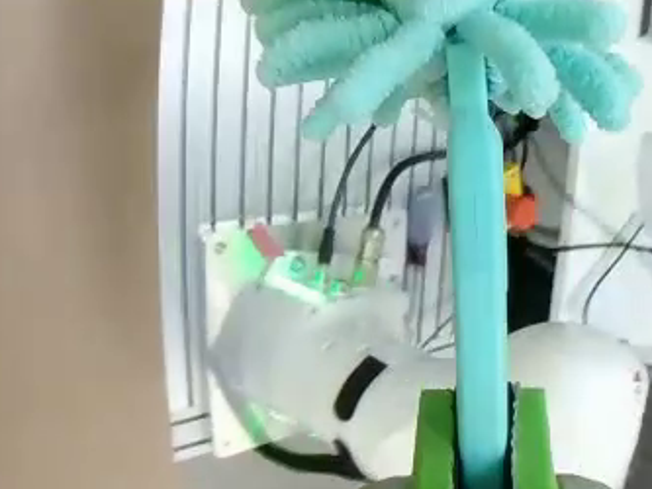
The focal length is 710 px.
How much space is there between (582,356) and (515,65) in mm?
336

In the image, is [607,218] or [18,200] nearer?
[18,200]

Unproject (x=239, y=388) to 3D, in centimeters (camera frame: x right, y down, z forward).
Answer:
(-8.6, 13.9, 68.4)

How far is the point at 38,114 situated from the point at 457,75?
36.1 centimetres

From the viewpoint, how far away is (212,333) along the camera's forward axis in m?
0.68

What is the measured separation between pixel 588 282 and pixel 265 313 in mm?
420

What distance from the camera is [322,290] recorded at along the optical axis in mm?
658

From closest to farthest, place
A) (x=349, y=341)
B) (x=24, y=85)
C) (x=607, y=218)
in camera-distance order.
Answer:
(x=24, y=85)
(x=349, y=341)
(x=607, y=218)

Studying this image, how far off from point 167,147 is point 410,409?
306 mm

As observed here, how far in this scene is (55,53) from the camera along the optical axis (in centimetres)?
40.7

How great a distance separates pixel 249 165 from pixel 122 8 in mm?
263

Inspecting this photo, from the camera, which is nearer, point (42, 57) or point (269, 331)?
point (42, 57)

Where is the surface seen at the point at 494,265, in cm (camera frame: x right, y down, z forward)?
(2.9, 0.4, 11.9)

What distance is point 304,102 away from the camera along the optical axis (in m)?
0.69

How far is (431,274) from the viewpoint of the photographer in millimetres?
824

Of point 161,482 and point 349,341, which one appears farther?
point 349,341

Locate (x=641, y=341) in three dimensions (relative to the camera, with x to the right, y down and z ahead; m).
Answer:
(0.450, 0.143, 0.947)

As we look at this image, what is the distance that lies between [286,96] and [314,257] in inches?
6.24

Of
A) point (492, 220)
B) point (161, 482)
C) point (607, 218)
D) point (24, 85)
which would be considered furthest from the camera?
point (607, 218)

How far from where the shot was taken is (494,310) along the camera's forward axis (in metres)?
0.12

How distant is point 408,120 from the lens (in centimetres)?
75.9

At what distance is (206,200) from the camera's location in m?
0.65

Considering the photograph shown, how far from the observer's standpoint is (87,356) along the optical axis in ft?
1.54
